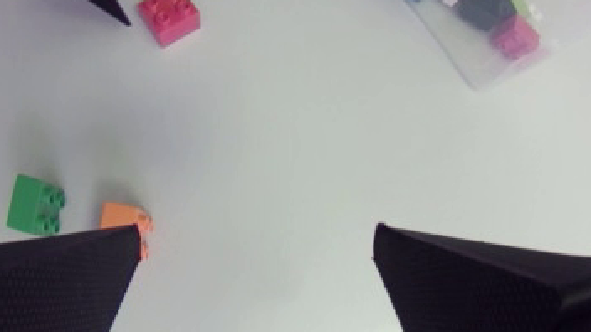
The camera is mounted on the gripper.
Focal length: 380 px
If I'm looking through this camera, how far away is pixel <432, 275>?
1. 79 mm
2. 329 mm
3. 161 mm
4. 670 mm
1
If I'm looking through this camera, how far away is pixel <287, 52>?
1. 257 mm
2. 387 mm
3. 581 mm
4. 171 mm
1
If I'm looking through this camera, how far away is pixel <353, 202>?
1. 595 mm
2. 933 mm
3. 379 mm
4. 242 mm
4
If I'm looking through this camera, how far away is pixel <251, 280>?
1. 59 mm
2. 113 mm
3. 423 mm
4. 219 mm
4
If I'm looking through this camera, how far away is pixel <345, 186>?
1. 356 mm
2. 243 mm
2
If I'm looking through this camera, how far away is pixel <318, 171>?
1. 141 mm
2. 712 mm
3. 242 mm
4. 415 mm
3
